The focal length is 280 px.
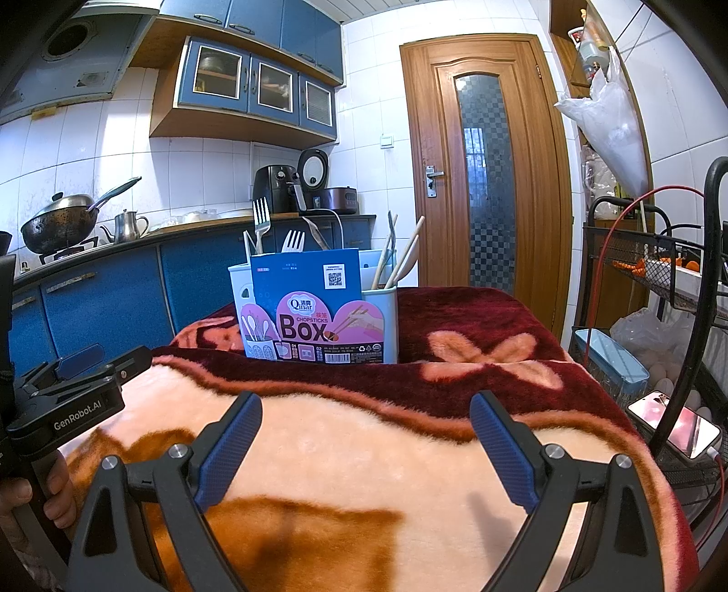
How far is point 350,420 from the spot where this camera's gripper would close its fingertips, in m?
0.08

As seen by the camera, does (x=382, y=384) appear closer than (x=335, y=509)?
No

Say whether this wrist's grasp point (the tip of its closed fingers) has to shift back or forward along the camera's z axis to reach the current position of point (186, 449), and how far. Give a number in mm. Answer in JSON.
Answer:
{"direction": "back", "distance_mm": 64}

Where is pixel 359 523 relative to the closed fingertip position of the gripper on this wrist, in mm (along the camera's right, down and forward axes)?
(-4, 69, -15)

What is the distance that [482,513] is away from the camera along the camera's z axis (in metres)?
0.11

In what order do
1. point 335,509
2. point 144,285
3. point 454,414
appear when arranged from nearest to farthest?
point 335,509, point 454,414, point 144,285

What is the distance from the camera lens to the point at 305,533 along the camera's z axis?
0.352 ft

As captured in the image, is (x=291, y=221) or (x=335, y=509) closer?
(x=335, y=509)

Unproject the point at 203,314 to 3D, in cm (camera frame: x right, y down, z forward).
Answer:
(-49.5, -0.5, 75.8)

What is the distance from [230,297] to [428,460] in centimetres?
84.8

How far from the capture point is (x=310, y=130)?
129.4 centimetres

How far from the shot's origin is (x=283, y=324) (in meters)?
0.28

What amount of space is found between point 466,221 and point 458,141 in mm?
441

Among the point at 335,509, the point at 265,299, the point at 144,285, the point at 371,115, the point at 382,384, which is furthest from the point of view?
the point at 371,115

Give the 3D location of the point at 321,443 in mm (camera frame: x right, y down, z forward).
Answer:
(-30, 87, 175)

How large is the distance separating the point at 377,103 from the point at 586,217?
4.340ft

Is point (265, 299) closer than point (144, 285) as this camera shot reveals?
Yes

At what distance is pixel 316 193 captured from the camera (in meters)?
1.43

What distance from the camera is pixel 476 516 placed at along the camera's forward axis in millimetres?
108

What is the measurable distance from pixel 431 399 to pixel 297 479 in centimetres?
12.2

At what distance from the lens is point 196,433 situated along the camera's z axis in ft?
0.59

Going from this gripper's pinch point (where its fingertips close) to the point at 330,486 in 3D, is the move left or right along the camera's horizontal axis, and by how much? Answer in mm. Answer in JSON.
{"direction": "left", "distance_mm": 21}

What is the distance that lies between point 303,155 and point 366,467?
1.64 meters

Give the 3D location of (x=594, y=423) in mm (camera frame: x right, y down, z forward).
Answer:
(175, 82, 147)

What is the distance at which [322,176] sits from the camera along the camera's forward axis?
5.190 ft

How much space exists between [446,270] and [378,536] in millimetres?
1469

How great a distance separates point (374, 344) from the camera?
0.28m
